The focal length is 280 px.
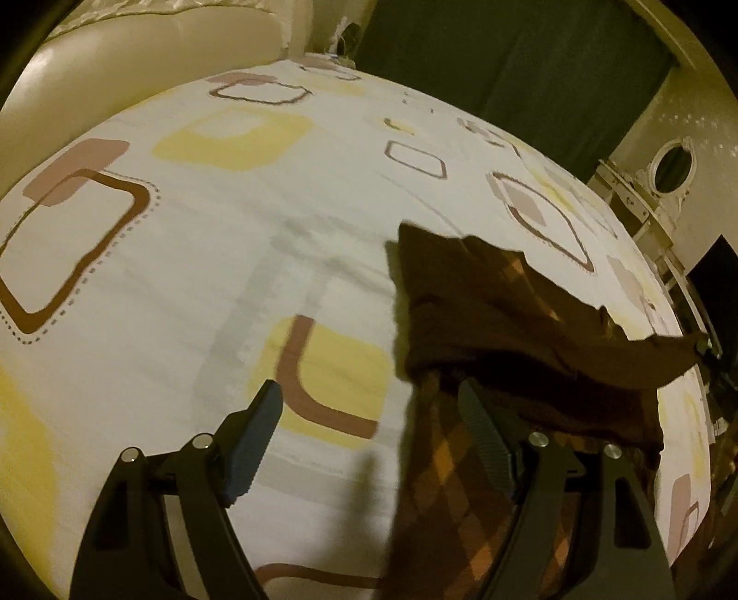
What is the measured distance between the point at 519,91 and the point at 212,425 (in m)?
2.73

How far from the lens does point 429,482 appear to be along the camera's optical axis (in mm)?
139

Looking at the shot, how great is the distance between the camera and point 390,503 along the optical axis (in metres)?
0.14

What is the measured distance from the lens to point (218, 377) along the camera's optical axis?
0.15 meters

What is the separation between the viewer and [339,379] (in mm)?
175

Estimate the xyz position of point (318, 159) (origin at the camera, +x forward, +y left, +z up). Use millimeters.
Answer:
(327, 69, 196)

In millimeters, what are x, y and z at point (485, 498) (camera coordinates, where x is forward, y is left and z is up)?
(142, -74, -121)

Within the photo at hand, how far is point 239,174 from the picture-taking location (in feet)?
0.88

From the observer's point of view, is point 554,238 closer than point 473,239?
No

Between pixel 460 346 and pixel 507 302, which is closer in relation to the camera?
pixel 460 346

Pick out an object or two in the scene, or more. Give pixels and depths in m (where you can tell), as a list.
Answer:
- round mirror [674, 166]
- dark brown knitted garment [498, 314]: 0.222 m
- patterned bedsheet [185, 259]: 0.188 m
- dark green curtain [508, 60]

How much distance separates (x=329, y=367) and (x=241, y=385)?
57 millimetres

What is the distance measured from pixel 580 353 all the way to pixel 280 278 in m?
0.31

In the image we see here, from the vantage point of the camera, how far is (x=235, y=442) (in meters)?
0.07

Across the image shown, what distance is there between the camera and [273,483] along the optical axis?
0.13 meters

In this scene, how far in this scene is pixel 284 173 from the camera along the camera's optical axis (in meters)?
0.29

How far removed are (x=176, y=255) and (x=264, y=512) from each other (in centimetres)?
19.8

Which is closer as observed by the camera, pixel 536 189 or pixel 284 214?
pixel 284 214
